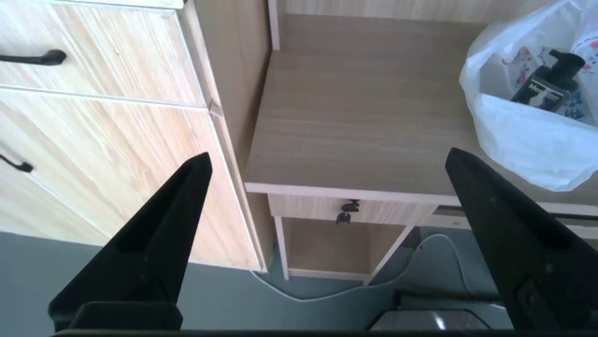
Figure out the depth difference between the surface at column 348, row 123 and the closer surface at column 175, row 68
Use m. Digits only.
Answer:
0.186
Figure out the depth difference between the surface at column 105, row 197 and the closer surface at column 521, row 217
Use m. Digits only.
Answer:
0.599
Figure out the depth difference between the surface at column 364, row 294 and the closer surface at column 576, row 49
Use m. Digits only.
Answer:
0.531
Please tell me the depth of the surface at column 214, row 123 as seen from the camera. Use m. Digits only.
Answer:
0.430
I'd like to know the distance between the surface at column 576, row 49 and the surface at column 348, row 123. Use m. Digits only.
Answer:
0.410
